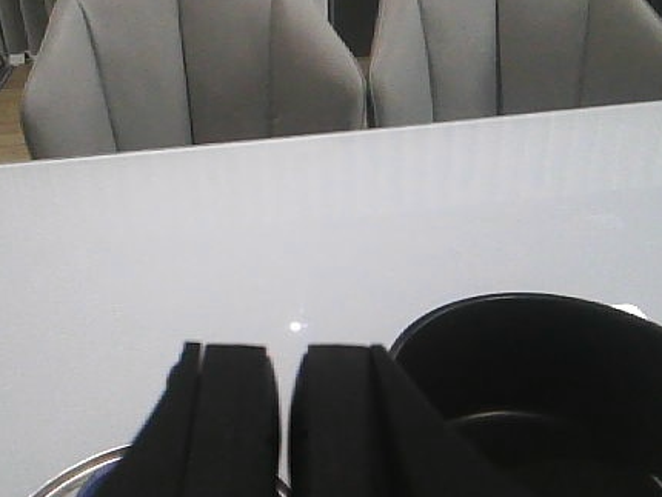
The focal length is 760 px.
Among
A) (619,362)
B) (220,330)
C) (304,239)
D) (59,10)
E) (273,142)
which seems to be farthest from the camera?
(59,10)

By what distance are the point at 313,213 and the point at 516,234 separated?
19.0cm

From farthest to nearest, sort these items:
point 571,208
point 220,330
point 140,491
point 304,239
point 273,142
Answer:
point 273,142
point 571,208
point 304,239
point 220,330
point 140,491

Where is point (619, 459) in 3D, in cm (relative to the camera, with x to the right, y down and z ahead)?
(16.1, 11.8, 44.5)

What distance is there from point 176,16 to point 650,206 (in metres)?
0.73

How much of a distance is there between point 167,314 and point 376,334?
0.17 m

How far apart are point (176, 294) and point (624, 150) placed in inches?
20.96

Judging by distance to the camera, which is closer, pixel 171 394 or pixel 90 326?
pixel 171 394

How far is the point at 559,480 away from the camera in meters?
0.44

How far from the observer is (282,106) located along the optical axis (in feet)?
3.71

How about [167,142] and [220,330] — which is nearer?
[220,330]

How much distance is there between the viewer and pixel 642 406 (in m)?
0.43

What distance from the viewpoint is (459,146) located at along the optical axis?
2.880ft

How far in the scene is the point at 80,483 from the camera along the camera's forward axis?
0.44 meters

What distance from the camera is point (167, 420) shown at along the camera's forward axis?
0.291 ft

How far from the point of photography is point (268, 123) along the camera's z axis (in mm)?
1152

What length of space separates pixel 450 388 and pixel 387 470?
0.39 m

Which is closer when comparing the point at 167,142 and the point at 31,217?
the point at 31,217

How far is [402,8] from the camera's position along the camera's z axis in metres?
1.15

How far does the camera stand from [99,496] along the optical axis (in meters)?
0.07

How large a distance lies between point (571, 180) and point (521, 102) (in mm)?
487

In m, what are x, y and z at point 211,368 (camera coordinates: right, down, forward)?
(-0.016, 0.016, 0.100)

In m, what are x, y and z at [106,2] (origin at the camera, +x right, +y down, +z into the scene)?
(-0.323, -0.355, 1.070)
